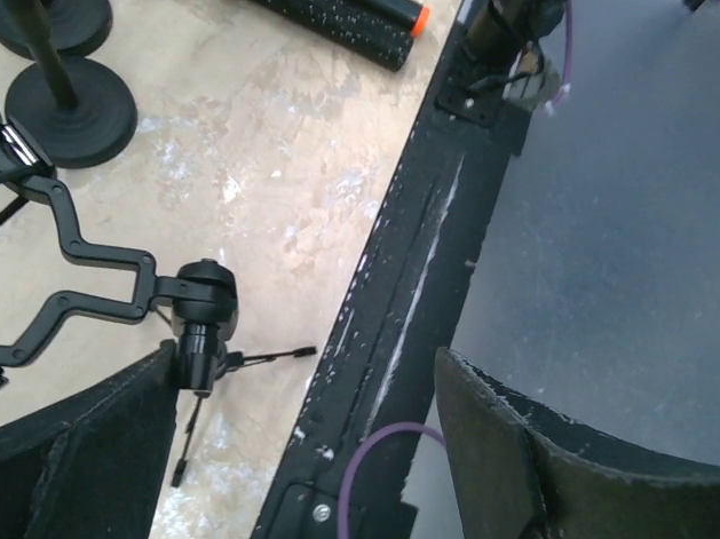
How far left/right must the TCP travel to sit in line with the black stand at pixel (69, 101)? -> left by 22.3 cm
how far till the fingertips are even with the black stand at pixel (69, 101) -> about 31.9 cm
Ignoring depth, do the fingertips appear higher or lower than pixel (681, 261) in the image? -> lower
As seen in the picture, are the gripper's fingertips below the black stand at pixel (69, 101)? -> yes
